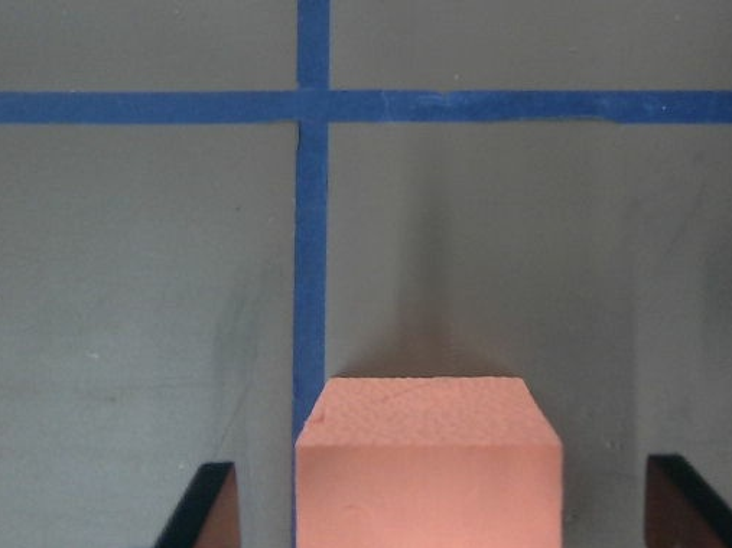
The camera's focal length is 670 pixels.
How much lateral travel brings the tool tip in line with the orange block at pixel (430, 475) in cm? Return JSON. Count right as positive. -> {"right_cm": -0.2}
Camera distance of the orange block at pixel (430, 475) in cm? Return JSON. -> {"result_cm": 15.0}
